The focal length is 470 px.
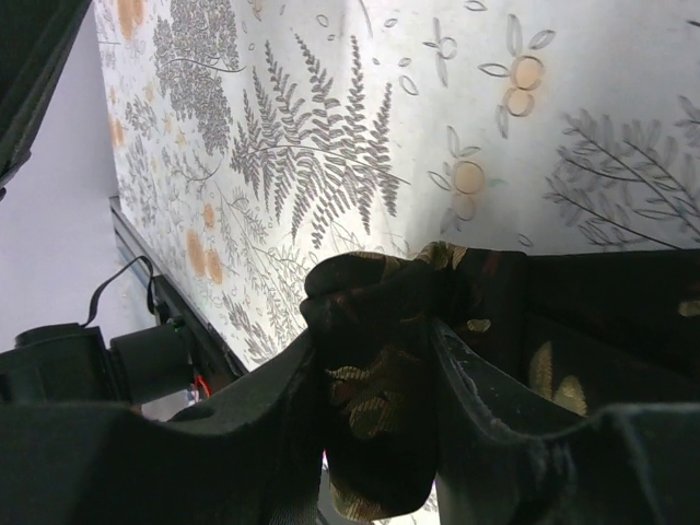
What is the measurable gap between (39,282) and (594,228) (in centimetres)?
68.8

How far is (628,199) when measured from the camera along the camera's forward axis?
0.113 meters

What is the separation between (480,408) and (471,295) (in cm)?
6.7

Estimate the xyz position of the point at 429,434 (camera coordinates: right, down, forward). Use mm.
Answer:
(20, 44, 119)

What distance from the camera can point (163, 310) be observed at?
480 mm

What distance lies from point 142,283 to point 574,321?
1.779ft

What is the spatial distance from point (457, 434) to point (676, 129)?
0.084m

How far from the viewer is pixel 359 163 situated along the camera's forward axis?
0.197 m

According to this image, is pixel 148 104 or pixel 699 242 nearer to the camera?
pixel 699 242

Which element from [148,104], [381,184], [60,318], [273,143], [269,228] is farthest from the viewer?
[60,318]

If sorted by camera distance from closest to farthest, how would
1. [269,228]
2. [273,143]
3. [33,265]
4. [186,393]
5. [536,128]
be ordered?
[536,128], [273,143], [269,228], [186,393], [33,265]

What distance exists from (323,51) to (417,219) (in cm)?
8.6

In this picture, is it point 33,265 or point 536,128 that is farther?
point 33,265

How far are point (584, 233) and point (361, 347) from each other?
0.222ft

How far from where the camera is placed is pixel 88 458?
3.3 centimetres

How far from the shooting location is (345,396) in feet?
0.381

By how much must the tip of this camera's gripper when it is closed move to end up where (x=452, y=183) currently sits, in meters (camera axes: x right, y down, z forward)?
(0.025, -0.047, 0.010)

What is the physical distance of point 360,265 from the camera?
126mm

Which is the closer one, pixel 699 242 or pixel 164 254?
pixel 699 242

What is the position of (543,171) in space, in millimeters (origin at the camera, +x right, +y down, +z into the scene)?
(55, -26, 130)

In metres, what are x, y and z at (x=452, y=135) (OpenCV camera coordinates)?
(0.034, -0.042, 0.154)

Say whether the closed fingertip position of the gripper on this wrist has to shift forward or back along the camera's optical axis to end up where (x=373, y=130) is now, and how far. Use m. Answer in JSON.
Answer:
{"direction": "forward", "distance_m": 0.037}

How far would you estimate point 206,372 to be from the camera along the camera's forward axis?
413mm

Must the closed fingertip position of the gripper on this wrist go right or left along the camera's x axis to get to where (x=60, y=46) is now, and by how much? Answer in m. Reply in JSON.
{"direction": "left", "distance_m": 0.084}

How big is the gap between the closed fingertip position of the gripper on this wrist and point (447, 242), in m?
0.040

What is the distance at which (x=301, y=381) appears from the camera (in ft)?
0.307

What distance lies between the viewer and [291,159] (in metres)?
0.242
